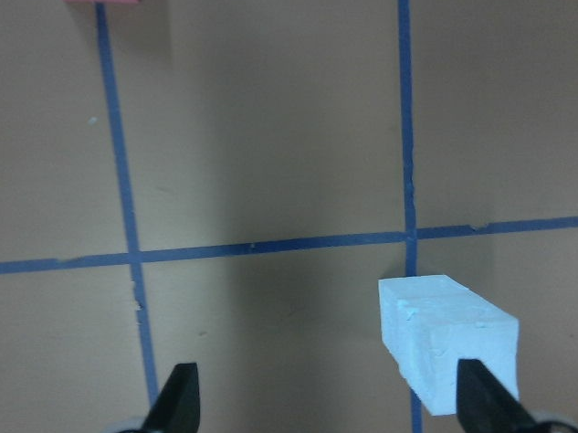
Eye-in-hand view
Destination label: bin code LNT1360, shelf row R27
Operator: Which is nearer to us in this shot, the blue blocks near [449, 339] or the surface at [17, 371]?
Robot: the blue blocks near [449, 339]
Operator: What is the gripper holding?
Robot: The gripper isn't holding anything; its jaws are apart, though one may be touching the light blue block.
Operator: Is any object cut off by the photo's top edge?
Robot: Yes, a pinkish-red object is cut off at the top left.
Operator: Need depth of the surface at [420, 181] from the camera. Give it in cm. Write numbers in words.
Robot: thirty-seven centimetres
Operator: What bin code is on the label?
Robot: The bin code is LNT1360.
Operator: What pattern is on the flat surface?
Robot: A grid of dark blue lines
